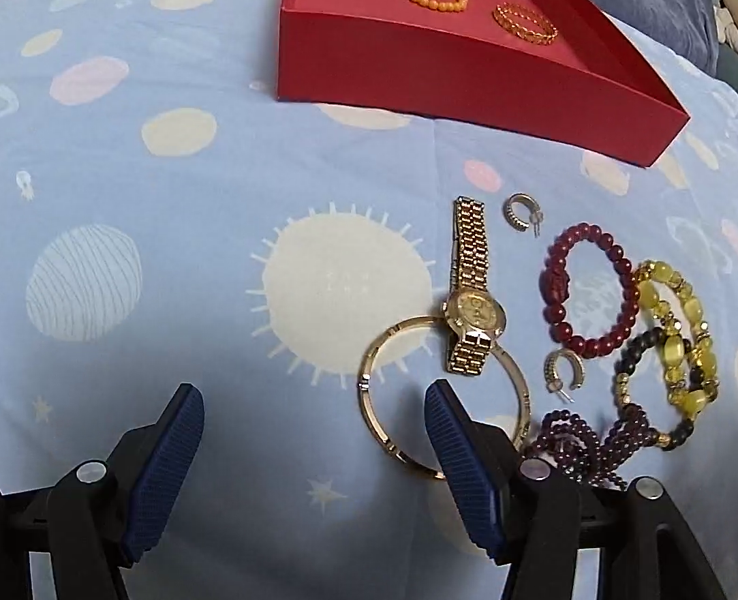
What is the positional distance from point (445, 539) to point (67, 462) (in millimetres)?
119

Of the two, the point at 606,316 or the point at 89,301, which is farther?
the point at 606,316

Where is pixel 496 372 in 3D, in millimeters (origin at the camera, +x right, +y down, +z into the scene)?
(45, 26, 142)

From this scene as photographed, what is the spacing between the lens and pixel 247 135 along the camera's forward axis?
0.543 feet

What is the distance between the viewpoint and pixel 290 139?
6.63 inches

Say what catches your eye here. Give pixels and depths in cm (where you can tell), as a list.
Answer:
- gold watch [471,287]: 14.6 cm
- dark red bead bracelet [590,297]
- yellow bead bracelet [680,339]
- gold chain bracelet [524,22]
- gold bangle [367,407]
- red tray [482,85]: 17.5 cm

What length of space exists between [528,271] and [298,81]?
130mm

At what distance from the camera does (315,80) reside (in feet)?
0.56

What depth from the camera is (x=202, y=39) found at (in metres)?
0.19

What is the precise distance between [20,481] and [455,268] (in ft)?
0.56

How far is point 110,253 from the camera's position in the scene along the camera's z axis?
0.13 meters

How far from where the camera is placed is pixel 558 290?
0.518 ft

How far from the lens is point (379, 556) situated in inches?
4.26

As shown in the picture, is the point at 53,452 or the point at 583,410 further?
the point at 583,410

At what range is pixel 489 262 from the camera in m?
0.16

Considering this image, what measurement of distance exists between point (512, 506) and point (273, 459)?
7.0 cm

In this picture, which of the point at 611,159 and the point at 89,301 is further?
the point at 611,159

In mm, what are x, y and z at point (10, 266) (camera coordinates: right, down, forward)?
(-135, -11, 116)
